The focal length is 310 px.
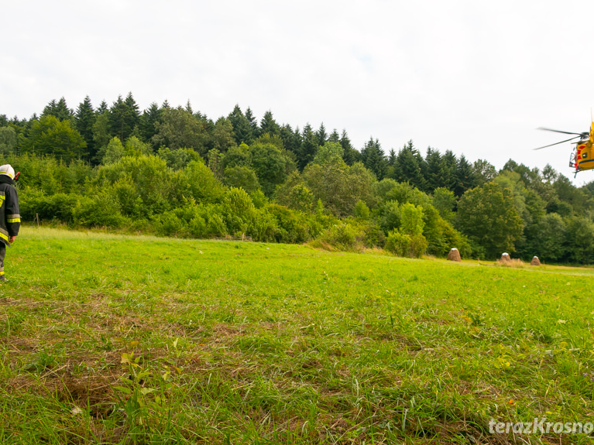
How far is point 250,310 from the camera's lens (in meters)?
5.07

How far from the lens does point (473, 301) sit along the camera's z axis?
6.84m

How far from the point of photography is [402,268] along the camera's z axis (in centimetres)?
1399

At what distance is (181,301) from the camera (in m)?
5.37

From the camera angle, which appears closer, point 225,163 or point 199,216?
point 199,216

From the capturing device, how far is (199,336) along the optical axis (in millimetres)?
3735

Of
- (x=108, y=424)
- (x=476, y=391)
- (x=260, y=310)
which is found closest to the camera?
(x=108, y=424)

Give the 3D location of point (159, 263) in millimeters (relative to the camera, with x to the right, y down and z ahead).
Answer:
(-4628, 1387, 10474)

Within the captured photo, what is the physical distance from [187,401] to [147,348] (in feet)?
3.47

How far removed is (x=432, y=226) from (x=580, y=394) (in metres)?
57.8

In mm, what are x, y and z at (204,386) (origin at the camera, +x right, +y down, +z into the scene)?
(-767, 1352, 2569)

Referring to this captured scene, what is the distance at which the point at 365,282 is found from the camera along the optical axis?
9.01 metres

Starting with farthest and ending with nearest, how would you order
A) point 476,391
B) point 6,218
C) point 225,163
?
point 225,163, point 6,218, point 476,391

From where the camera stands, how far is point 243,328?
4.07 m

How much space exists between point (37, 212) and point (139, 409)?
155 ft

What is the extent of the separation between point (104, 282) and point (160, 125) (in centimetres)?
8139

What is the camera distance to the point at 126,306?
4.75m

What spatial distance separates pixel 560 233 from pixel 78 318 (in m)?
86.3

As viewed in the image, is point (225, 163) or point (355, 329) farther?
point (225, 163)

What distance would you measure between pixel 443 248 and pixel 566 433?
57510 millimetres

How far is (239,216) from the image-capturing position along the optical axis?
3297 cm

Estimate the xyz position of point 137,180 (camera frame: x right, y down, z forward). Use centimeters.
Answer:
(-2123, -554, 4123)

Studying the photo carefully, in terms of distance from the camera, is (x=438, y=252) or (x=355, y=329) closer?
(x=355, y=329)
